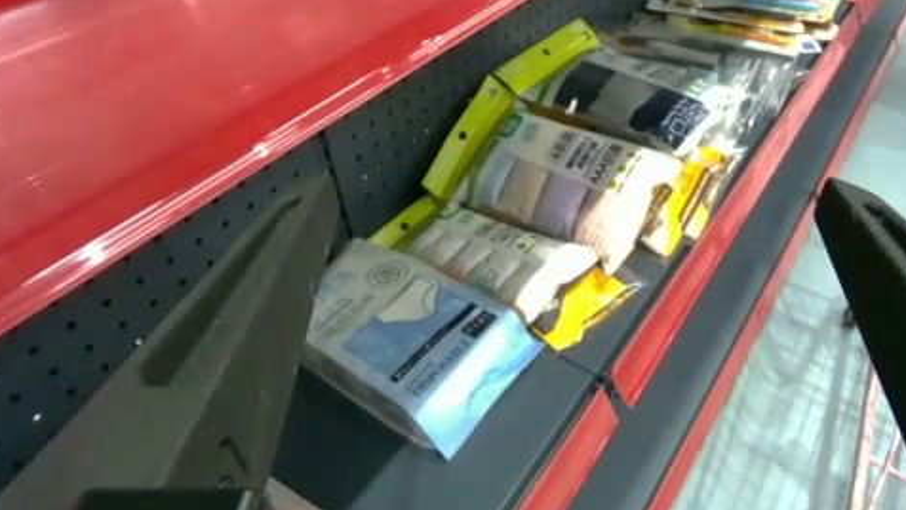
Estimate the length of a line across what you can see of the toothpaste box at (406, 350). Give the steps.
Physical span: about 12.4 cm
Opposite edges: (368, 408), (453, 280)
Span in pixels = sqrt((453 - 368)^2 + (408 - 280)^2) = 154 px
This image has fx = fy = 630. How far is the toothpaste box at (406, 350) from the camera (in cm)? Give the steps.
Depth = focal length * physical span / span in pixels = 630 * 12.4 / 154 = 50.7 cm
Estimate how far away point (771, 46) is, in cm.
89.2
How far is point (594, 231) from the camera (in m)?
0.576
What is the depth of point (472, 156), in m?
0.678
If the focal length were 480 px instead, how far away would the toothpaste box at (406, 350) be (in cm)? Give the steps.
Depth = focal length * physical span / span in pixels = 480 * 12.4 / 154 = 38.6 cm
